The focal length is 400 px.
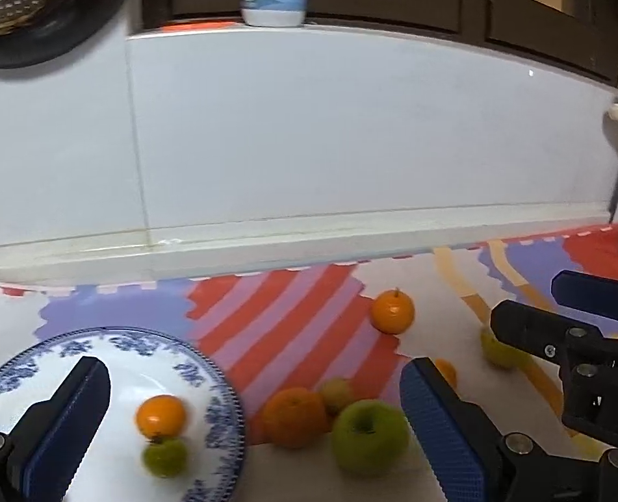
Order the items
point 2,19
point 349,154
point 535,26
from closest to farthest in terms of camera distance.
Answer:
point 2,19
point 349,154
point 535,26

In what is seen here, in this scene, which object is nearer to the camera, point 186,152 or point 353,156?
point 186,152

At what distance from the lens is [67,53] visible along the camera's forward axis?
0.855ft

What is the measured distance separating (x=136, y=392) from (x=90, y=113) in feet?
0.78

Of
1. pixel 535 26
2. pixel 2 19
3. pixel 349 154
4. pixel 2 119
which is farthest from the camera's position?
pixel 535 26

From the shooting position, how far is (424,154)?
41.1 cm

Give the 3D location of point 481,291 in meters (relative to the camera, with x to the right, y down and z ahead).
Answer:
(0.195, 0.044, 0.418)

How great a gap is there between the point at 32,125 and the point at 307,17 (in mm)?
292

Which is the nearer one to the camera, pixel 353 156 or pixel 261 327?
pixel 261 327

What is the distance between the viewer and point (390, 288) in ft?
1.35

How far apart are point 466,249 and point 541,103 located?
0.699 ft

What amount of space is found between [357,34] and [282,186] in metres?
0.17

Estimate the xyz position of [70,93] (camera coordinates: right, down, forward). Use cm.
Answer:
(-20.1, -13.8, 28.0)

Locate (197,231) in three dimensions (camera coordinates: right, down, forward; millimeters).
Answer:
(-110, -19, 384)

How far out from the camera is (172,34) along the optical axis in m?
0.28

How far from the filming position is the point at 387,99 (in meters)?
0.37

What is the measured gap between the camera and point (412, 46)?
34.4cm

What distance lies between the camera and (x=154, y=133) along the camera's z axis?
323 millimetres

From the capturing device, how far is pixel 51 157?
11.87 inches

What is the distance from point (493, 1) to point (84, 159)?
1.681 ft

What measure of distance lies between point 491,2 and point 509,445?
1.719ft

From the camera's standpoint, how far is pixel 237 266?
1.303 ft

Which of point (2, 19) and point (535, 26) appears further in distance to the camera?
point (535, 26)
